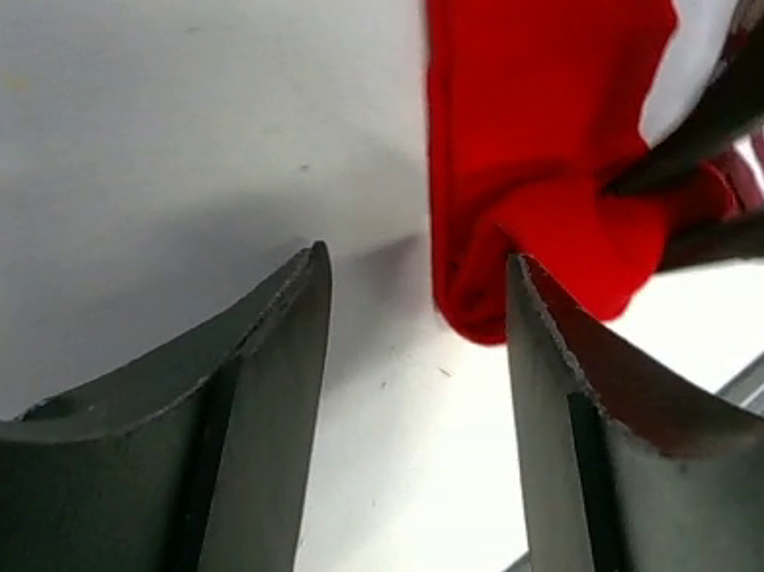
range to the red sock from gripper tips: 3.1in
